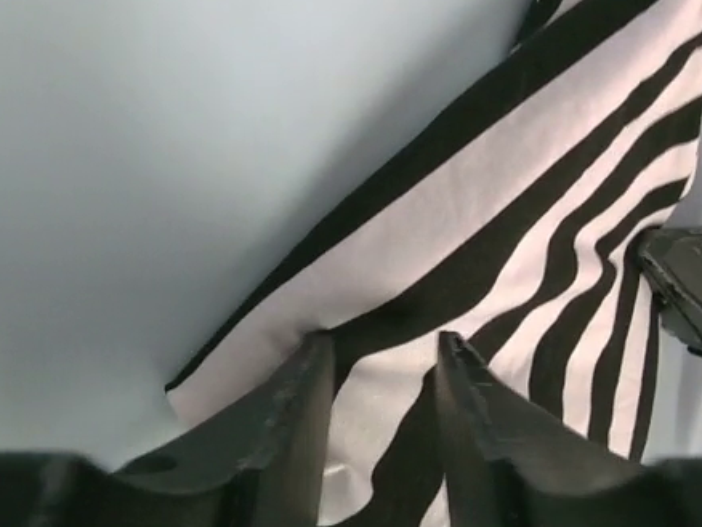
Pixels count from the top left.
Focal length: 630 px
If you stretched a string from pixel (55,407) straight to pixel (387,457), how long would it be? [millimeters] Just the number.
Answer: 85
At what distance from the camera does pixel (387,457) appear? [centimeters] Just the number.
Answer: 16.8
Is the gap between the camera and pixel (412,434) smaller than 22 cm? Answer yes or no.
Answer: yes
